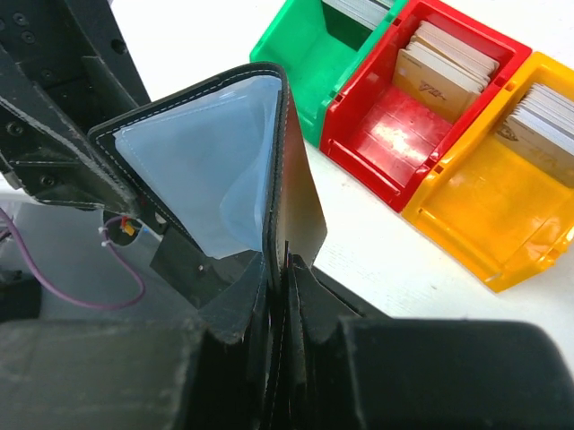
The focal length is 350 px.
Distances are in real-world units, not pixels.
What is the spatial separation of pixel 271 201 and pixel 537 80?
0.314m

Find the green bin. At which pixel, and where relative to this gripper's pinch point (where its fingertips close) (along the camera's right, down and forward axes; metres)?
(301, 54), offset (0.024, -0.224, 0.302)

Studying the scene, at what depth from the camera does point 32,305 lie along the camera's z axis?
2.181 feet

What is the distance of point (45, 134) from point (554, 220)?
407 mm

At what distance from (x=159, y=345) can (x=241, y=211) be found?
131mm

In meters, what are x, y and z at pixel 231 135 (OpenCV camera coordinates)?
(-0.021, -0.031, 0.141)

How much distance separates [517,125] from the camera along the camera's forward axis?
0.320m

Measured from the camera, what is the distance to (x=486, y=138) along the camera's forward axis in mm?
367

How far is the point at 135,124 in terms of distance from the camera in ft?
0.444

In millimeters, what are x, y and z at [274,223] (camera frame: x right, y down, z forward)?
(-3, 3, 108)

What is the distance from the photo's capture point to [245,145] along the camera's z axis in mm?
143

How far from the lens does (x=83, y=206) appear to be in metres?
0.185

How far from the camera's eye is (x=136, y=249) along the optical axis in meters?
0.574

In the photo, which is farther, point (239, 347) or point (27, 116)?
point (27, 116)

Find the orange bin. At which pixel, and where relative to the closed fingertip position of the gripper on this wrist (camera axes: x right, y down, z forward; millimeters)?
(489, 210), offset (216, -22, 218)

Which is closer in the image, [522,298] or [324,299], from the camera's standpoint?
[324,299]

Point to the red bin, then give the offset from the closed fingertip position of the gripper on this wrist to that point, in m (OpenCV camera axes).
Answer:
(444, 66), offset (0.158, -0.162, 0.192)

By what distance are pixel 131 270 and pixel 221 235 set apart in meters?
0.451

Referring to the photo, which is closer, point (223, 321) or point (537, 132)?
point (223, 321)

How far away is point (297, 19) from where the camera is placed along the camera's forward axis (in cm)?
40.5
